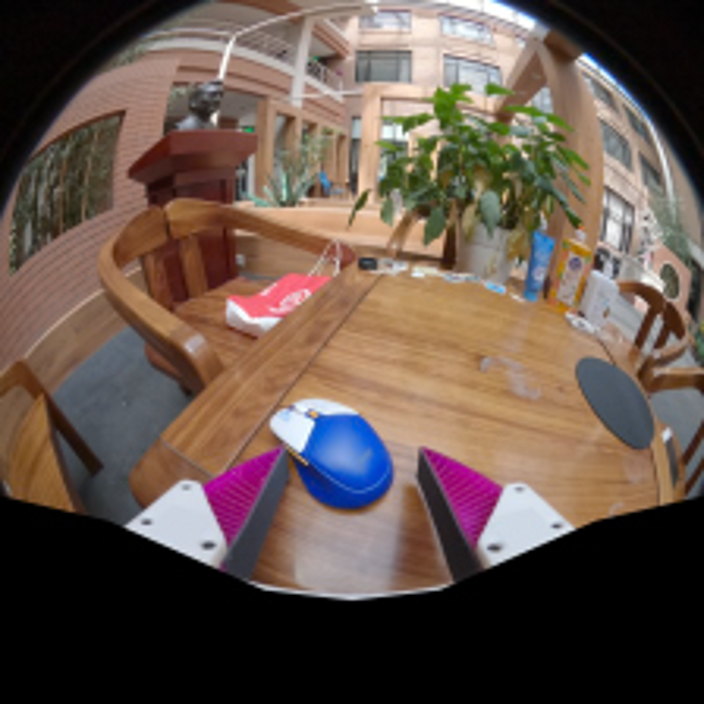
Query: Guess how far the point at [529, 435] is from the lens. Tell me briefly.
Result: 8.9 inches.
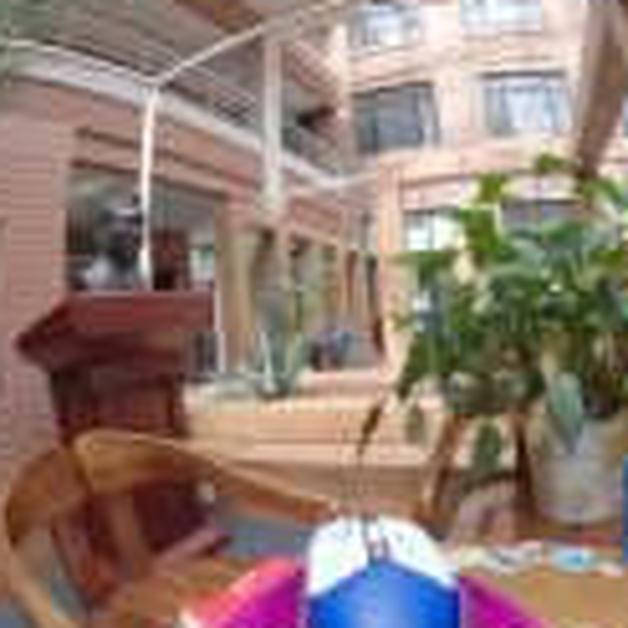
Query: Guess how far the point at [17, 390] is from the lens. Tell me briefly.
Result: 65.5 inches.
